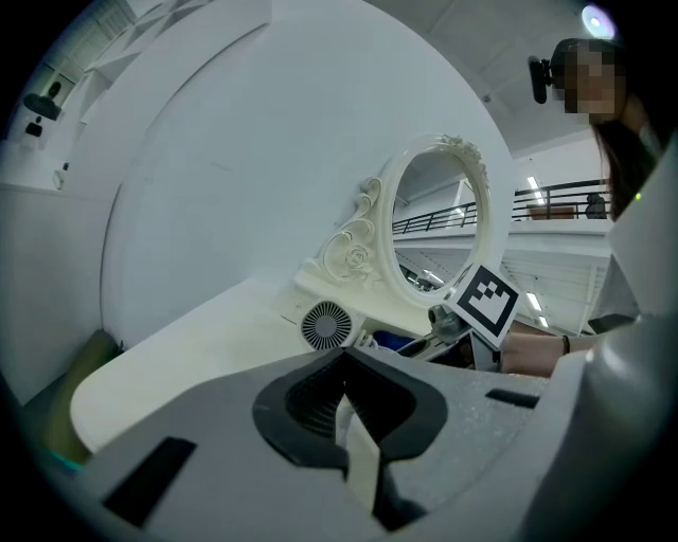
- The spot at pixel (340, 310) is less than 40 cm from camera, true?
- yes
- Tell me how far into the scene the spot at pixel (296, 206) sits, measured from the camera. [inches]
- 16.3 in
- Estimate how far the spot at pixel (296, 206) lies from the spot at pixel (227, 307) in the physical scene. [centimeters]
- 30.4 cm
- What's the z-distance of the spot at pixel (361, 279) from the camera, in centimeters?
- 45.0 cm
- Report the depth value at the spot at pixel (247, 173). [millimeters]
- 372 mm
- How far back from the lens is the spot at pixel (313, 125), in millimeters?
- 385 mm
